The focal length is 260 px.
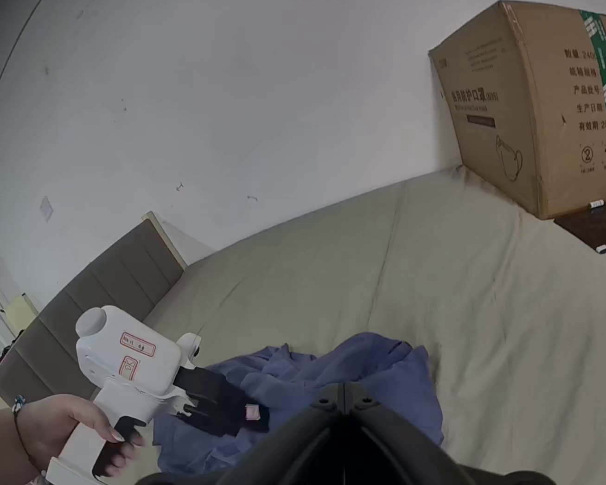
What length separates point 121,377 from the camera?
0.19 m

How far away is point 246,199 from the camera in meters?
1.22

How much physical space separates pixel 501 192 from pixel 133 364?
34.53 inches

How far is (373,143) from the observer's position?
100.8 centimetres

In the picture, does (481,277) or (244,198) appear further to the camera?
(244,198)

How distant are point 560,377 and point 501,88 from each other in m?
0.61

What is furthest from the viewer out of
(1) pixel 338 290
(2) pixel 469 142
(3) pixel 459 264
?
(2) pixel 469 142

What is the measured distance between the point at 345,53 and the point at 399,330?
1010mm

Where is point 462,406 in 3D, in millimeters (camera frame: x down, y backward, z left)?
(189, -224, -183)

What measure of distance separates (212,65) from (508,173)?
3.874 feet

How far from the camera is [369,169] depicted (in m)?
1.06

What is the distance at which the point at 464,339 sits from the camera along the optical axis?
303 mm

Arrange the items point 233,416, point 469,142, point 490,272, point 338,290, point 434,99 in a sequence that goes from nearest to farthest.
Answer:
point 233,416 → point 490,272 → point 338,290 → point 469,142 → point 434,99

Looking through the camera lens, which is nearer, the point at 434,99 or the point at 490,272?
the point at 490,272

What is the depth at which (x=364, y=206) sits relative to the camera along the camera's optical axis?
93.8 cm

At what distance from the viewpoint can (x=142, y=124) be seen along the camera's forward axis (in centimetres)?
112.0

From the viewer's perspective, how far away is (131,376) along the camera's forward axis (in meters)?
0.19

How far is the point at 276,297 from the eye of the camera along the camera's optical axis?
2.126 ft

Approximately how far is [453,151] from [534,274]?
31.34 inches

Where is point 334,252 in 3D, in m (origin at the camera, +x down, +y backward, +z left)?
(0.027, -0.717, -0.085)

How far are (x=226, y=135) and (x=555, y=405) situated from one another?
51.21 inches

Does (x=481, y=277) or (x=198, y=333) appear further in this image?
(x=198, y=333)

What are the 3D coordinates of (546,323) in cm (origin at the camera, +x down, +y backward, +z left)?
(10.2, -24.4, -33.6)
